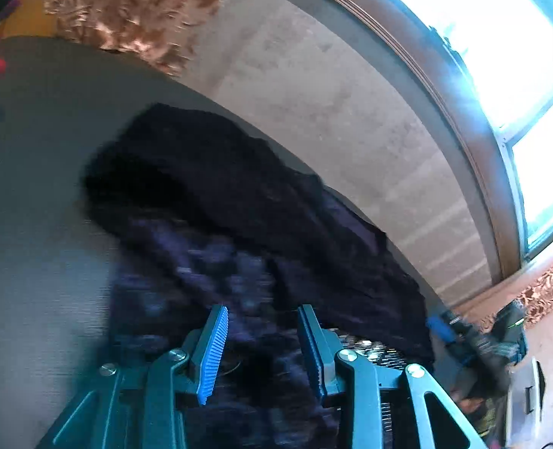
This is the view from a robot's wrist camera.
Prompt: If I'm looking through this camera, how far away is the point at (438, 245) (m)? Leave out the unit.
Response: 0.633

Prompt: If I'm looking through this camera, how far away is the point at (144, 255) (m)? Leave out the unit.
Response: 0.130

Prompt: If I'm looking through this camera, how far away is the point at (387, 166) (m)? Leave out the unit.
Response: 0.532

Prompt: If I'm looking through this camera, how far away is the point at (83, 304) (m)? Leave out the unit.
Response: 0.088

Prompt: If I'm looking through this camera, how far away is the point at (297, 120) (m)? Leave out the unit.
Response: 0.508

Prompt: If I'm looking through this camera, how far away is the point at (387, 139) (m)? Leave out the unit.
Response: 0.490

